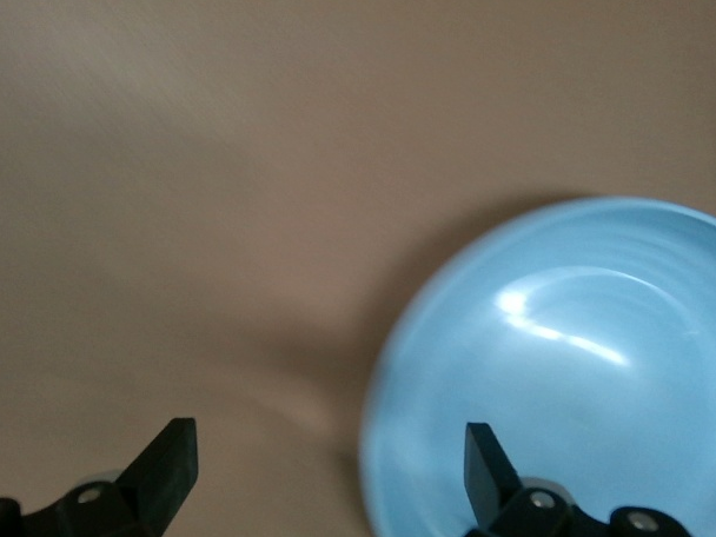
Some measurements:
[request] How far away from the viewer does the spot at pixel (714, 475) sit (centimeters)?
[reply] ~20.5 cm
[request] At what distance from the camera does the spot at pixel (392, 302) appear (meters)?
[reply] ~0.195 m
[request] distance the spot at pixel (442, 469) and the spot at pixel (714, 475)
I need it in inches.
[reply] ~5.0 in
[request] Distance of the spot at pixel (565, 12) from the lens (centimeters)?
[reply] ~18.9 cm
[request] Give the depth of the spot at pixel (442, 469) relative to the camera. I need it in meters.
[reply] ~0.196 m
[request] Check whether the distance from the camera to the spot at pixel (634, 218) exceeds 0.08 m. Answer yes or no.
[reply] Yes
